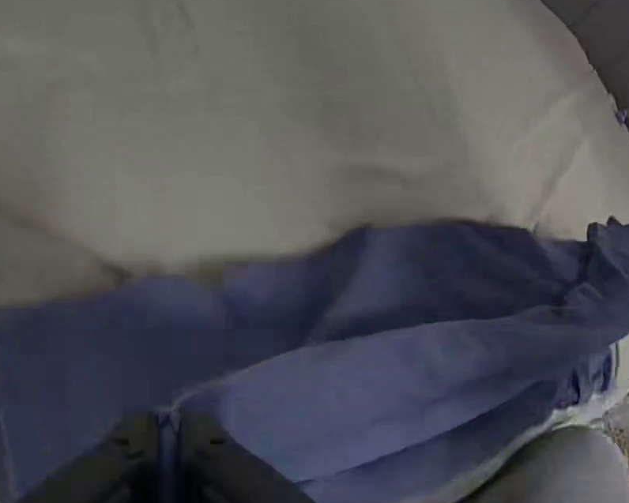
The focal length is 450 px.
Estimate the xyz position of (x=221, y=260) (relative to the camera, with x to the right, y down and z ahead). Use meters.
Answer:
(-0.054, 0.005, 0.259)

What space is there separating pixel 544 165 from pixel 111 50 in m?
0.569

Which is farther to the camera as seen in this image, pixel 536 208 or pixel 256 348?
pixel 536 208

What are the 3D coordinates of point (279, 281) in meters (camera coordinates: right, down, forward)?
(-0.021, 0.018, 0.272)

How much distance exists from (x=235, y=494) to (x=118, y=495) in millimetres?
22

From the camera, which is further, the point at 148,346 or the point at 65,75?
the point at 65,75

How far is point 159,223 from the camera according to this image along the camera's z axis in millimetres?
245

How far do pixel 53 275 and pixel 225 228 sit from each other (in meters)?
0.107

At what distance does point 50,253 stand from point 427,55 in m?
0.498

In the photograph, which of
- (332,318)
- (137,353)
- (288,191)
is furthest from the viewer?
(288,191)

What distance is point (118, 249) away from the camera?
225 millimetres

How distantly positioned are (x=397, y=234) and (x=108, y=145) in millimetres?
201

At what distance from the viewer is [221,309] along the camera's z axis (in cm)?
24.0

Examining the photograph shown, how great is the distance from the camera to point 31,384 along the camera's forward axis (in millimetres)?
164

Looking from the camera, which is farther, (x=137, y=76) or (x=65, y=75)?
(x=137, y=76)

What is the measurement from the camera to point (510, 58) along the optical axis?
706mm

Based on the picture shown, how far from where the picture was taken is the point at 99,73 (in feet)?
0.854

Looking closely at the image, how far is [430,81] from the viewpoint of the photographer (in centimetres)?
49.7

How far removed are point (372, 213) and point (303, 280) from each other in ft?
0.319

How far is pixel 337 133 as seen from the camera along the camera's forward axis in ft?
1.192

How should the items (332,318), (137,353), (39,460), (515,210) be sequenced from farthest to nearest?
(515,210) → (332,318) → (137,353) → (39,460)

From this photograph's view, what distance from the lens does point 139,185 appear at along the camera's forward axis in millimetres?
246

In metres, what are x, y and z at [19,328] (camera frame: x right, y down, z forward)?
(-0.133, 0.038, 0.173)
